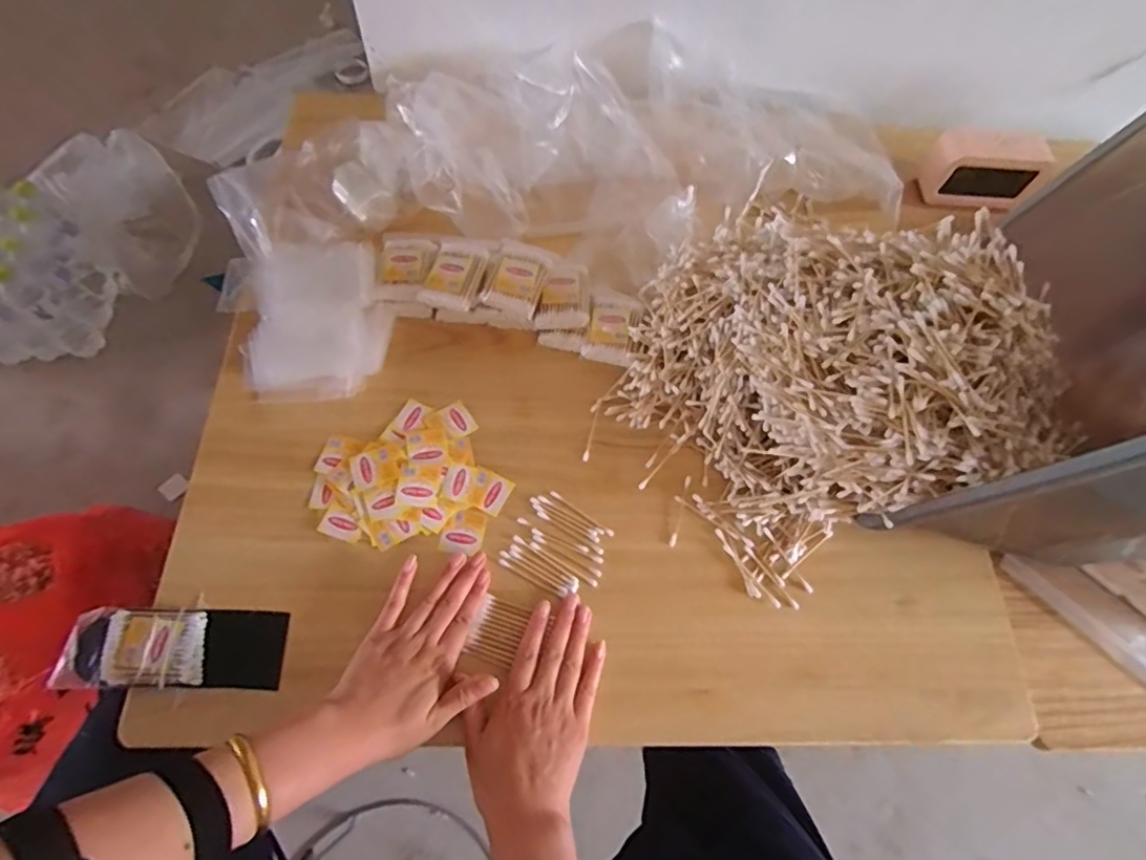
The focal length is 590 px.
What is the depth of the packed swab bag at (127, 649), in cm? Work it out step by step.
Endpoints: (55, 664), (204, 660)
Actual span ≈ 12.6 cm
Apparent span = sqrt((204 - 55)^2 + (664 - 660)^2) = 149 px
Depth = focal length * actual span / apparent span = 590 * 12.6 / 149 = 49.9 cm
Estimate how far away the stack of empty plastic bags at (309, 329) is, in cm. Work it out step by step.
Endpoints: (318, 244), (318, 398)
Actual span ≈ 16.0 cm
Apparent span = 398 - 244 = 154 px
Depth = focal length * actual span / apparent span = 590 * 16.0 / 154 = 61.3 cm
